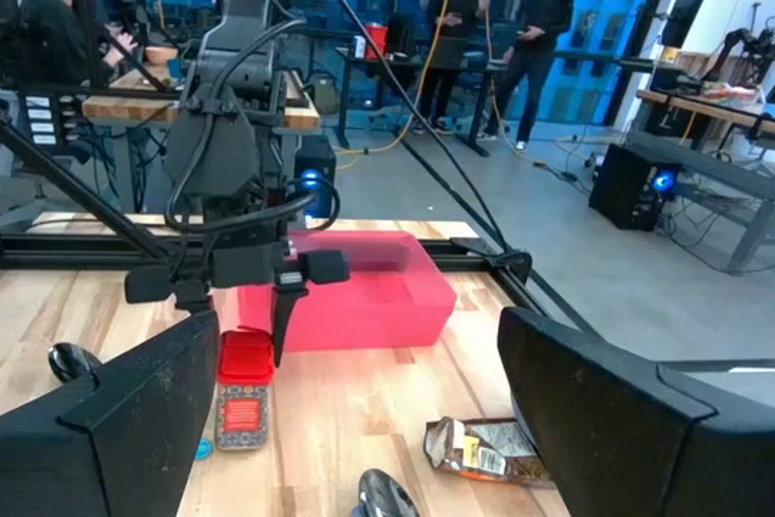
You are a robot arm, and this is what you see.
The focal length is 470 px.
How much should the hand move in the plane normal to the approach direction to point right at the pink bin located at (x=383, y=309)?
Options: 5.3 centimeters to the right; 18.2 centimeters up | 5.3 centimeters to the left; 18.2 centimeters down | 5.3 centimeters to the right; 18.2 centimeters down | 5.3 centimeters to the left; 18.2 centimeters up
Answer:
5.3 centimeters to the right; 18.2 centimeters down
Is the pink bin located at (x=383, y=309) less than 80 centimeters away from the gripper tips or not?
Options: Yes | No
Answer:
Yes
